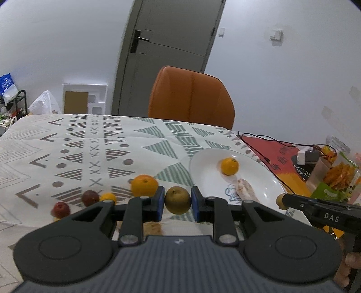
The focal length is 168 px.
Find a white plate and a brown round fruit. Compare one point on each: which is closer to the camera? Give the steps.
White plate: at (203, 157), depth ≈ 32.9 cm
Brown round fruit: at (177, 194), depth ≈ 13.2 cm
Comparison: 13.2 < 32.9
Closer: brown round fruit
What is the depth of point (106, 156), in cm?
29.0
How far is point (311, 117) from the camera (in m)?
0.66
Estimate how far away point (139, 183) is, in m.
0.23
